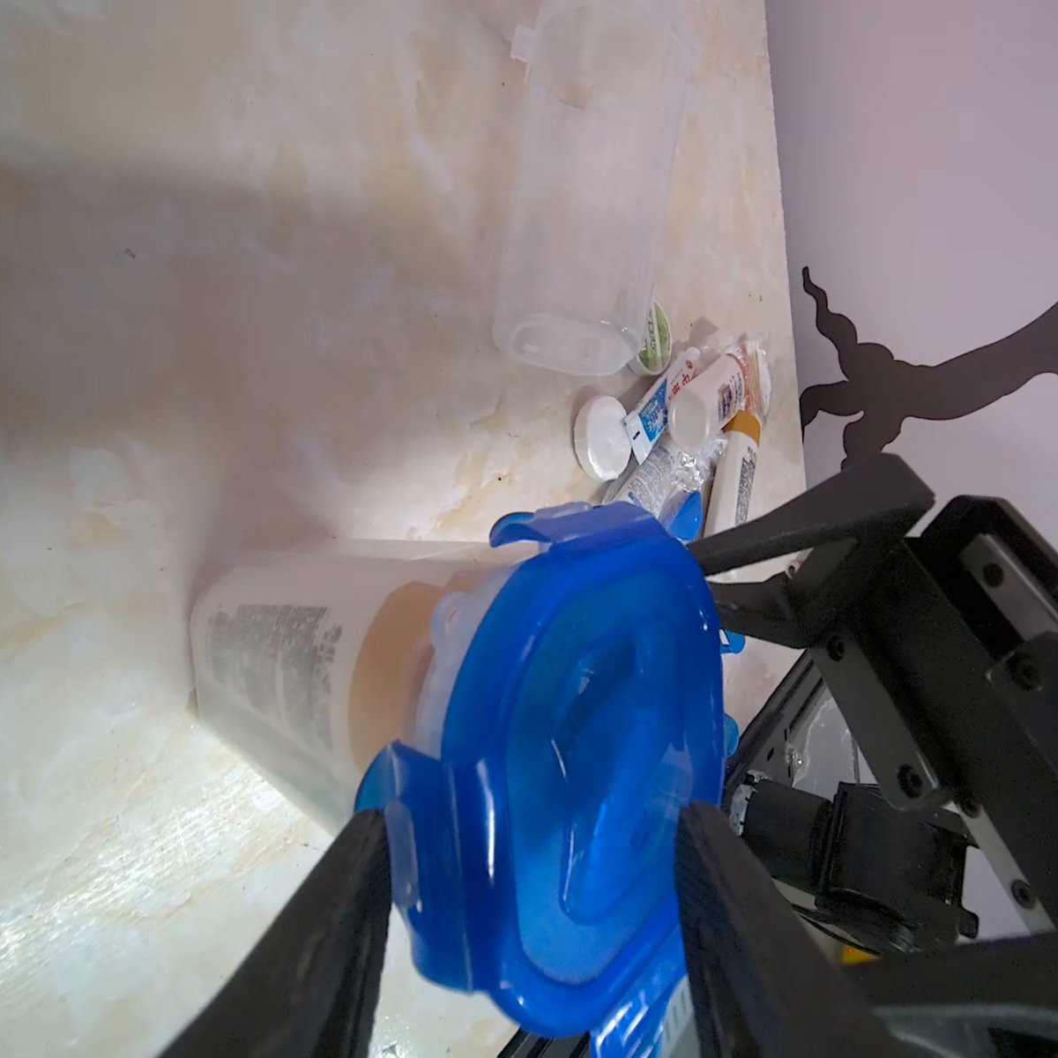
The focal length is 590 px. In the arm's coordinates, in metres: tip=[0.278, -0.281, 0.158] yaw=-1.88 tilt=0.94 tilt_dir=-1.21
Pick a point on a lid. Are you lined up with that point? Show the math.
Lid: pixel (532, 824)
Spot straight below the gripper: (529, 842)
Error right in the picture: about 0.000 m
Error up in the picture: about 0.002 m
Picture right, in the arm's axes = (cos(yaw), sin(yaw)) = (cos(-1.88), sin(-1.88)) = (-0.304, -0.953)
Picture up, in the arm's axes = (-sin(yaw), cos(yaw)) = (0.953, -0.304)
Move = error right * picture right + error up * picture up = 0.000 * (-0.304, -0.953) + 0.002 * (0.953, -0.304) = (0.002, -0.001) m
New position = tip + move = (0.278, -0.281) + (0.002, -0.001) = (0.280, -0.282) m
Length of the move = sqrt(0.002^2 + (-0.001)^2) = 0.002 m
Lined up (within 0.02 m)? 0.002 < 0.02, so yes
